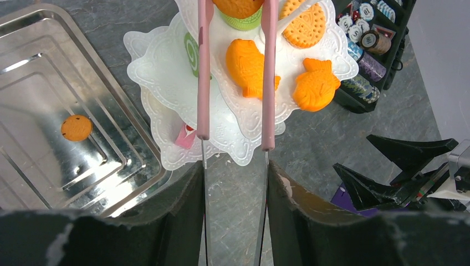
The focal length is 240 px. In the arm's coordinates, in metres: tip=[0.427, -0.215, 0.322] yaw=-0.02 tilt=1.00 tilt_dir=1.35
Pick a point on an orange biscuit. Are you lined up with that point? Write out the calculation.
Orange biscuit: pixel (304, 31)
Where the gripper would land, going straight down: (187, 158)
Error right in the image ≈ 0.079 m
Error up in the image ≈ 0.120 m
Image right, in the arm's axes = (cos(yaw), sin(yaw)) = (cos(-0.02), sin(-0.02)) = (1.000, -0.020)
Image up, in the arm's axes = (-sin(yaw), cos(yaw)) = (0.020, 1.000)
Move = error right × image right + error up × image up = 0.079 × (1.000, -0.020) + 0.120 × (0.020, 1.000) = (0.081, 0.118) m
New position = tip + move = (0.427, -0.215) + (0.081, 0.118) = (0.508, -0.097) m
Distance to move = √(0.081² + 0.118²) = 0.143 m
Lined up (within 0.02 m)? 0.143 ≥ 0.02, so no
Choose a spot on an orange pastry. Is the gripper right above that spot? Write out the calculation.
Orange pastry: pixel (318, 83)
Where the gripper would land, going straight down: (187, 158)
Error right in the image ≈ 0.086 m
Error up in the image ≈ 0.068 m
Image right, in the arm's axes = (cos(yaw), sin(yaw)) = (cos(-0.02), sin(-0.02)) = (1.000, -0.020)
Image up, in the arm's axes = (-sin(yaw), cos(yaw)) = (0.020, 1.000)
Move = error right × image right + error up × image up = 0.086 × (1.000, -0.020) + 0.068 × (0.020, 1.000) = (0.087, 0.066) m
New position = tip + move = (0.427, -0.215) + (0.087, 0.066) = (0.514, -0.149) m
Distance to move = √(0.087² + 0.066²) = 0.109 m
Lined up (within 0.02 m)? 0.109 ≥ 0.02, so no
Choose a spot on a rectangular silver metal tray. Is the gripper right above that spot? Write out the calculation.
Rectangular silver metal tray: pixel (95, 174)
Where the gripper would land, going straight down: (187, 158)
Error right in the image ≈ -0.151 m
Error up in the image ≈ -0.026 m
Image right, in the arm's axes = (cos(yaw), sin(yaw)) = (cos(-0.02), sin(-0.02)) = (1.000, -0.020)
Image up, in the arm's axes = (-sin(yaw), cos(yaw)) = (0.020, 1.000)
Move = error right × image right + error up × image up = -0.151 × (1.000, -0.020) + (-0.026) × (0.020, 1.000) = (-0.152, -0.023) m
New position = tip + move = (0.427, -0.215) + (-0.152, -0.023) = (0.275, -0.238) m
Distance to move = √((-0.152)² + (-0.023)²) = 0.154 m
Lined up (within 0.02 m)? 0.154 ≥ 0.02, so no
